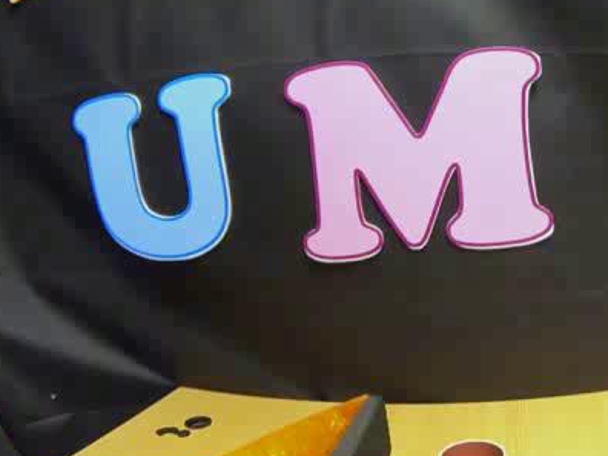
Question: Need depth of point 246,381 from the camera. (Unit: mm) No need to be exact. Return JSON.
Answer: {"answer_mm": 907}

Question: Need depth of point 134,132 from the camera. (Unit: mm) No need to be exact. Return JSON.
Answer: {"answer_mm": 789}

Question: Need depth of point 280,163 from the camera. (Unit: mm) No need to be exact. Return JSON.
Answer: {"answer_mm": 722}

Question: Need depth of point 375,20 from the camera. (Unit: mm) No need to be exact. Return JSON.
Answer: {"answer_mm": 624}

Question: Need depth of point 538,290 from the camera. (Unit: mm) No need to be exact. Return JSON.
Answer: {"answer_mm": 644}

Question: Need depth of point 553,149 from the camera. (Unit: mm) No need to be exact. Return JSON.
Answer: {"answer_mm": 582}

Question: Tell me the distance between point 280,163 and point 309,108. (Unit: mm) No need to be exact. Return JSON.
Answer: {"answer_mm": 100}

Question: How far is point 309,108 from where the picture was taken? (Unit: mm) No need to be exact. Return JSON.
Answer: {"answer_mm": 682}

